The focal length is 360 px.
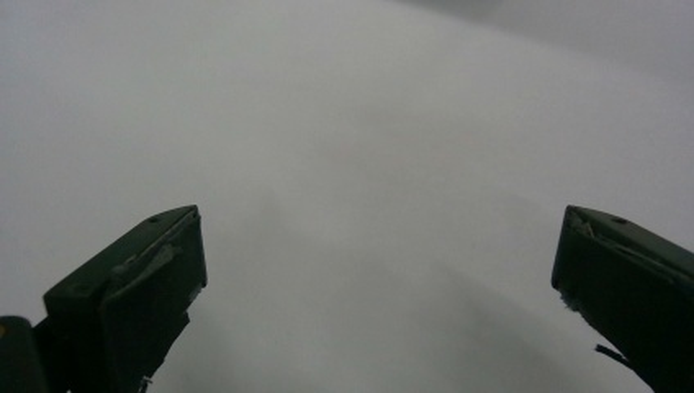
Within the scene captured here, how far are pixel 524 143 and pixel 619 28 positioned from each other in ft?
0.32

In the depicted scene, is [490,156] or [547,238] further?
[490,156]

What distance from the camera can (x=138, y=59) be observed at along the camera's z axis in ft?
0.73

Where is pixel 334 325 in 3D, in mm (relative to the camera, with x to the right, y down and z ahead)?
(-4, 47, 130)

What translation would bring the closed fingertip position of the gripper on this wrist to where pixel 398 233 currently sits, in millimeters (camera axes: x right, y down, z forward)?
(12, 9, 33)

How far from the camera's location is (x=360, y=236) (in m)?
0.15

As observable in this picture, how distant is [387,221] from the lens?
148mm

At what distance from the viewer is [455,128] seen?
0.17m

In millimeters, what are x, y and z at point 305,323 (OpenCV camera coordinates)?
(-15, 47, 131)

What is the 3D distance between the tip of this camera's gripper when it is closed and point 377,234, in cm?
3.5

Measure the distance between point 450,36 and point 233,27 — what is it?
13.7 centimetres

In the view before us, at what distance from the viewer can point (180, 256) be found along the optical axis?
0.255ft

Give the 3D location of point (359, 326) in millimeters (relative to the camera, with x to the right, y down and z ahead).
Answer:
(5, 47, 129)

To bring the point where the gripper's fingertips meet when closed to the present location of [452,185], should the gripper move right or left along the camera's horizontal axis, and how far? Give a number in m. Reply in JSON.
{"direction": "right", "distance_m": 0.037}

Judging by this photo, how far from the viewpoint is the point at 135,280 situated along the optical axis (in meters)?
0.06

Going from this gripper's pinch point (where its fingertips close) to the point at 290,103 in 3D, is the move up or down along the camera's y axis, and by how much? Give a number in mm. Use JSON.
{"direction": "up", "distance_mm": 55}

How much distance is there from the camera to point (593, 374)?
0.11 meters

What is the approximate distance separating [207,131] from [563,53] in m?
0.19

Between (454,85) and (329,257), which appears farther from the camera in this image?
(454,85)

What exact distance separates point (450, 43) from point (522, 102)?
0.06m

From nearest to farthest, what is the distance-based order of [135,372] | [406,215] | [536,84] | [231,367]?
1. [135,372]
2. [231,367]
3. [406,215]
4. [536,84]

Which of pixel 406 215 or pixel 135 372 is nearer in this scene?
pixel 135 372

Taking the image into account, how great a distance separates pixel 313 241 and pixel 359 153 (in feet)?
0.16

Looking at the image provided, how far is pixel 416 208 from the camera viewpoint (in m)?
0.15

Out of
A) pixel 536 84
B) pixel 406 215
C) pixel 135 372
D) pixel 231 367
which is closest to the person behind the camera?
pixel 135 372

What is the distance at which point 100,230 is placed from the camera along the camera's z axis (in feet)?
0.53

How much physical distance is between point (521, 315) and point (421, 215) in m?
0.05
